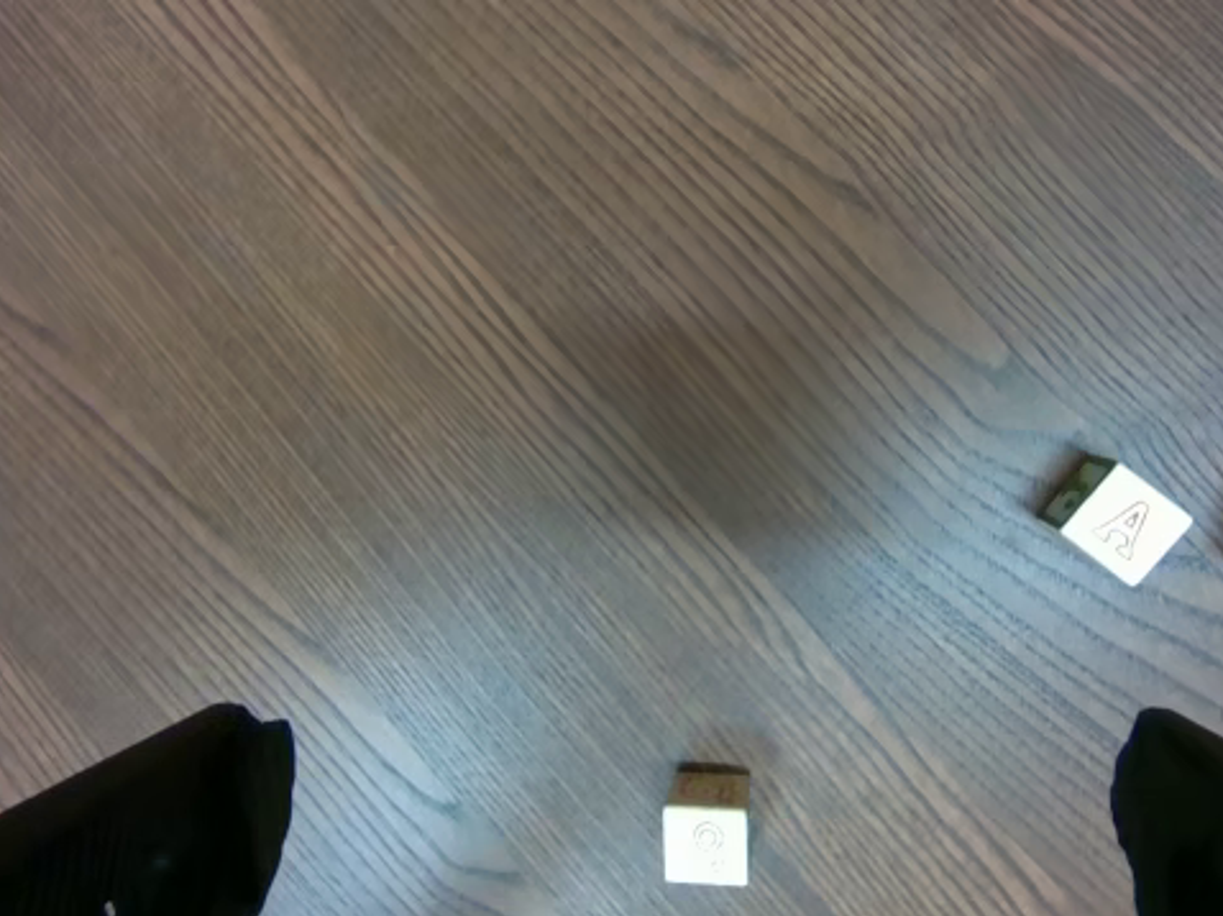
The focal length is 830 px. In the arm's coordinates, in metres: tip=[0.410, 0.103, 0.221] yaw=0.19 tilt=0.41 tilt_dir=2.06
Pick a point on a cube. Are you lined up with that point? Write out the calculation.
Cube: at (1127, 523)
Spot straight below the gripper: (743, 514)
Offset right in the picture ~ 0.127 m
Offset up in the picture ~ 0.004 m
Picture right, in the arm's axes = (cos(yaw), sin(yaw)) = (cos(0.19), sin(0.19)) = (0.982, 0.189)
Picture up, in the arm's axes = (-sin(yaw), cos(yaw)) = (-0.189, 0.982)
Move = offset right * picture right + offset up * picture up = 0.127 * (0.982, 0.189) + 0.004 * (-0.189, 0.982) = (0.124, 0.028) m
Target = tip + move = (0.410, 0.103) + (0.124, 0.028) = (0.534, 0.131) m
Length of the move = sqrt(0.124**2 + 0.028**2) = 0.127 m
Lined up (within 0.02 m)? 0.127 >= 0.02, so no
